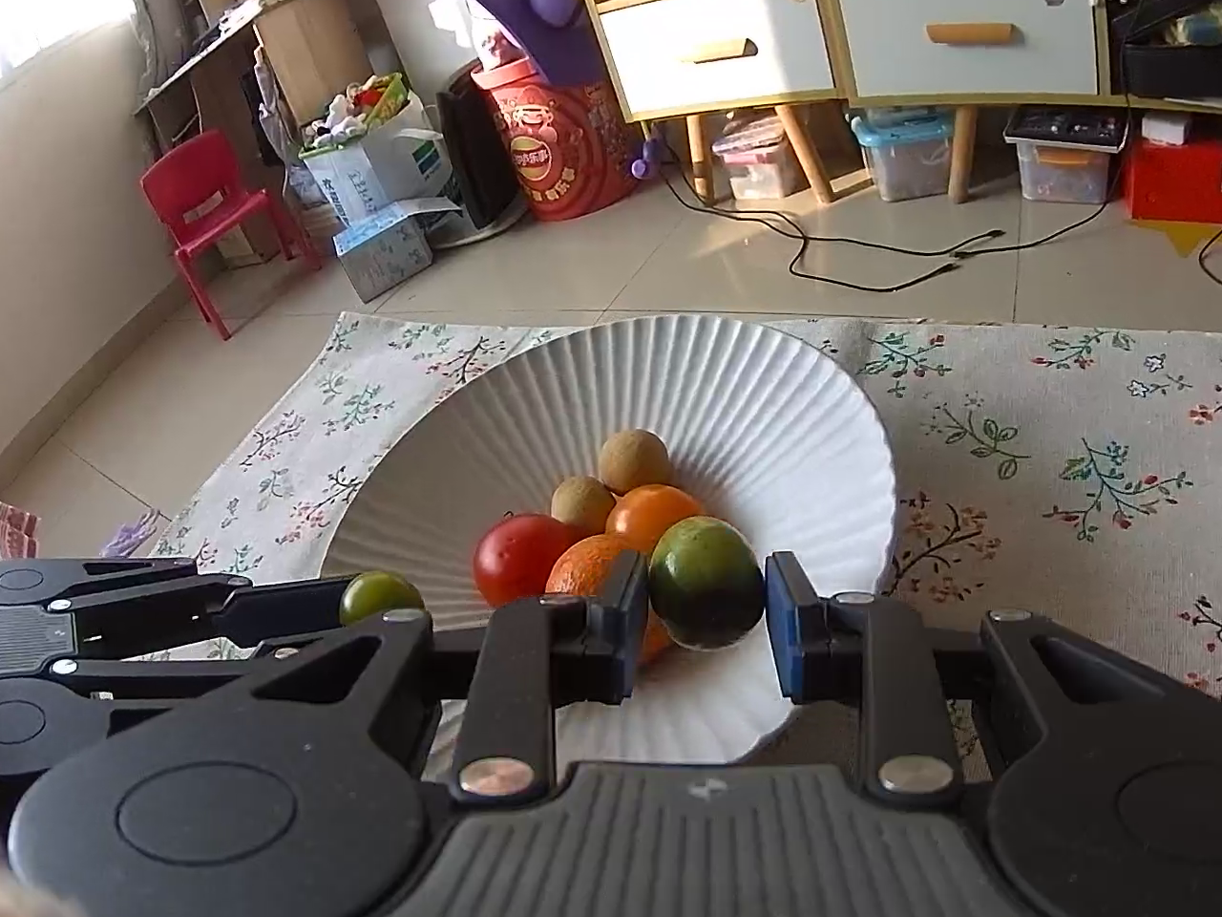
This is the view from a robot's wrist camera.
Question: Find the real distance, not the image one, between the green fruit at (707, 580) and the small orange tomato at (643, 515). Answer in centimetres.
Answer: 9.4

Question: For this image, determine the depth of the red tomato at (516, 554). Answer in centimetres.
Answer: 22.6

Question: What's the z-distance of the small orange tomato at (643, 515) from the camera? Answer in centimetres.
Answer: 22.6

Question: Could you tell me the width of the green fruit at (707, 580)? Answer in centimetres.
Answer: 2.3

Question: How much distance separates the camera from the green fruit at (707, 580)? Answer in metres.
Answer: 0.134

